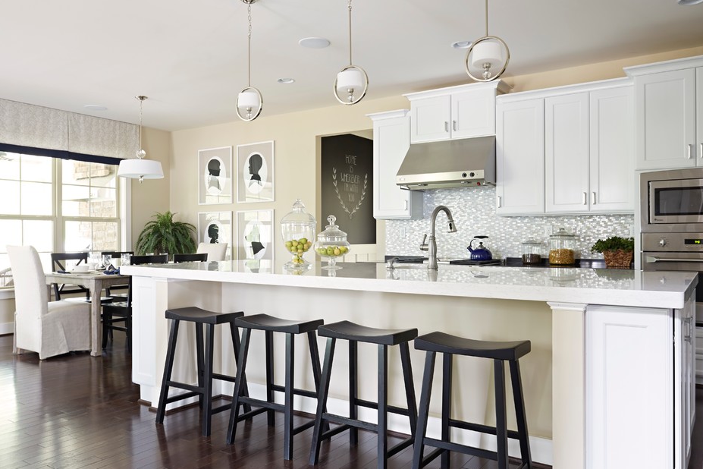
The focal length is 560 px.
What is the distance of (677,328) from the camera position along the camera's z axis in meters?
2.08

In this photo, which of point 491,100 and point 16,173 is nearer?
point 491,100

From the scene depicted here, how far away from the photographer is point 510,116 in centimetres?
507

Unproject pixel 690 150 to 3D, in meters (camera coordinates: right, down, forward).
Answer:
(2.52, -0.62, 4.13)

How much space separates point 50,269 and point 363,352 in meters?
5.24

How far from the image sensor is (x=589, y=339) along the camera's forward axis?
2.18 metres

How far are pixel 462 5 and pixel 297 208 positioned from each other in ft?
5.76

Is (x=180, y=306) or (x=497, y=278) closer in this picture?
(x=497, y=278)

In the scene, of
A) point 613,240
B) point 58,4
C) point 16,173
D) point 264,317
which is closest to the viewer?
point 264,317

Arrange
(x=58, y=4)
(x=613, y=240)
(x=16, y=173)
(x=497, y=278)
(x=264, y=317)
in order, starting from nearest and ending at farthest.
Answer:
(x=497, y=278)
(x=264, y=317)
(x=58, y=4)
(x=613, y=240)
(x=16, y=173)

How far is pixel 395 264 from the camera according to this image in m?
3.56

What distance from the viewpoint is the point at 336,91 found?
334 cm

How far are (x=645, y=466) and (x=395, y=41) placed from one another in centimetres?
342

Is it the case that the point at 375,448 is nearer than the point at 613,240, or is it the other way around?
the point at 375,448

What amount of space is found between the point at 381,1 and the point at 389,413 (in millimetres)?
2597

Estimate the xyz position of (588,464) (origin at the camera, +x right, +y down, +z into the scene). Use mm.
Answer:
(930, 902, 2183)

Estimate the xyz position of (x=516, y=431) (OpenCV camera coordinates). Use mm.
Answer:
(790, 940, 2651)

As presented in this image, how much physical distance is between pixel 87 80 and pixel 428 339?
4.63 metres

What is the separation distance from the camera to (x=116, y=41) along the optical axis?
4.36m

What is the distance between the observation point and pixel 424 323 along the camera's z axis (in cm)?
293

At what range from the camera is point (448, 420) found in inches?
103

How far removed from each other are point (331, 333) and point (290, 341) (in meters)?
0.26

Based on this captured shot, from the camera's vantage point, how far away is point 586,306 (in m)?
2.18
